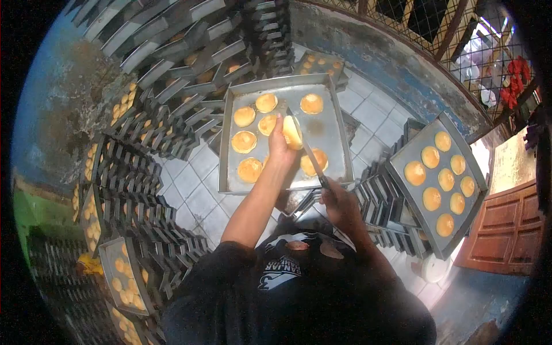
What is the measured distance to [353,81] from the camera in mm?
1627

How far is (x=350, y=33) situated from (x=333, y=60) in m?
0.394

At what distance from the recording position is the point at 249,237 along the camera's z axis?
386 millimetres

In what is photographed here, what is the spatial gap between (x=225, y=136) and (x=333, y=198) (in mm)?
467

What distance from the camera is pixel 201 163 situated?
1712mm

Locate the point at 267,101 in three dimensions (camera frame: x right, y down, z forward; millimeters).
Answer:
(-54, -271, 659)

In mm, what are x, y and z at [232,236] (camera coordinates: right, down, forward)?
(-112, 153, 378)

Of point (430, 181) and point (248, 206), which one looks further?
point (430, 181)

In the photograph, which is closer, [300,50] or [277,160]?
[277,160]

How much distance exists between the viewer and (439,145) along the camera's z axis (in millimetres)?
505

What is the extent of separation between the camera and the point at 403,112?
1.441 m

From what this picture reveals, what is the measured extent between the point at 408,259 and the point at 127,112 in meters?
2.548

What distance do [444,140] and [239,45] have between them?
36.94 inches

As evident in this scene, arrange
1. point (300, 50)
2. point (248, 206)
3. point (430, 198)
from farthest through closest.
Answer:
point (300, 50), point (430, 198), point (248, 206)

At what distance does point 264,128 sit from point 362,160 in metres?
1.140

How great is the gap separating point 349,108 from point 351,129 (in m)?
1.179

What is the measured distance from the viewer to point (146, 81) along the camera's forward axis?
47.9 centimetres

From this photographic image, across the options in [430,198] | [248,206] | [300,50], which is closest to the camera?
[248,206]

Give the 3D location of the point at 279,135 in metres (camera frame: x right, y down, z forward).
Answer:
(-0.004, -0.089, 0.451)

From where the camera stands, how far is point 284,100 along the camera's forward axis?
695 mm

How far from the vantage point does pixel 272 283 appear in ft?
0.693

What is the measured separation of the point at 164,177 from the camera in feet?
5.693
